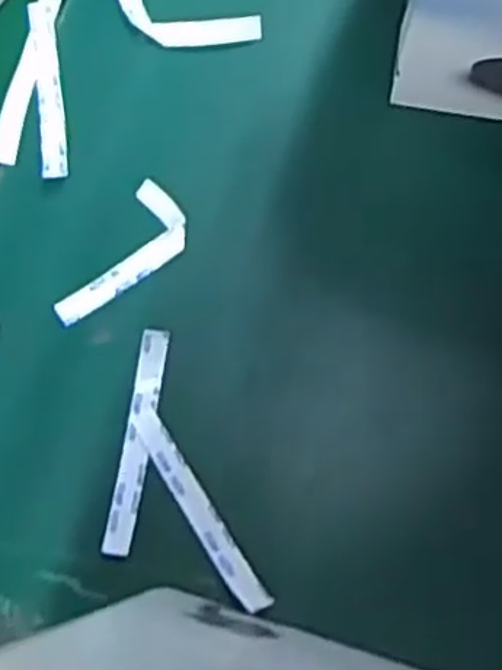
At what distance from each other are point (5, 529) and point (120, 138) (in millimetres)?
161

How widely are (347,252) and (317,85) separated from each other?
76 millimetres

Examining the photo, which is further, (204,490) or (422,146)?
(422,146)

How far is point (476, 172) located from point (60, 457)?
8.13 inches

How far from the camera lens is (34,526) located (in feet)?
1.14

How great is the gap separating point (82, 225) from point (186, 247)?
0.04m

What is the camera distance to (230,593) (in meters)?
0.34

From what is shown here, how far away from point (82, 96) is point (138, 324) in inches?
4.04

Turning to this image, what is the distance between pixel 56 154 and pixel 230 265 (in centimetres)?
8.6

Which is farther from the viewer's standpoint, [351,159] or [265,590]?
[351,159]

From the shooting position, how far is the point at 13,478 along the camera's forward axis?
355mm

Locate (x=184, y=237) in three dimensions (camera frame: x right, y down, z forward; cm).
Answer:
(-2.7, -4.0, 37.0)

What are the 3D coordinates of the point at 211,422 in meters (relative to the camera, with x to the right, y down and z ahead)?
(-0.015, 0.033, 0.364)

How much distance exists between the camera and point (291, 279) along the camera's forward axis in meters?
0.38

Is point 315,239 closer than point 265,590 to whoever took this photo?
No

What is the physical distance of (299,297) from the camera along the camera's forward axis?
0.37 metres

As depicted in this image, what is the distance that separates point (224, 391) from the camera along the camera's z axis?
14.45 inches

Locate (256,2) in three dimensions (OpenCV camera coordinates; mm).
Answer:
(3, -150, 404)

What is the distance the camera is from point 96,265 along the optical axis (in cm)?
37.1

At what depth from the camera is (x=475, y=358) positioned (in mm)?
368

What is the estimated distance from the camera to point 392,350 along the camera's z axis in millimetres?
371
